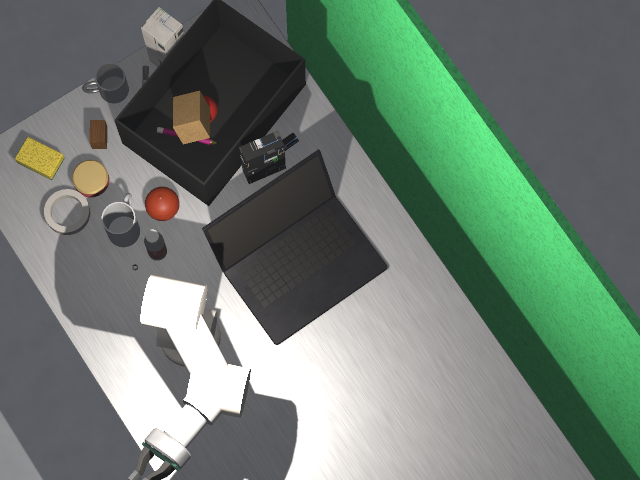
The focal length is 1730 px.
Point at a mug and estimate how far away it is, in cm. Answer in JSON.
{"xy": [109, 83], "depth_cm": 415.7}
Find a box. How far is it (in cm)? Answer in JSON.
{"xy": [161, 35], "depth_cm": 396.2}
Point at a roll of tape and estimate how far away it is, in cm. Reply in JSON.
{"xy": [59, 197], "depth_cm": 406.5}
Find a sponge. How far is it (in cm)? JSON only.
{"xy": [39, 158], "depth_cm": 407.7}
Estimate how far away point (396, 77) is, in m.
3.937
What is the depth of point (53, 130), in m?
4.130
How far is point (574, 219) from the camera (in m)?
4.960
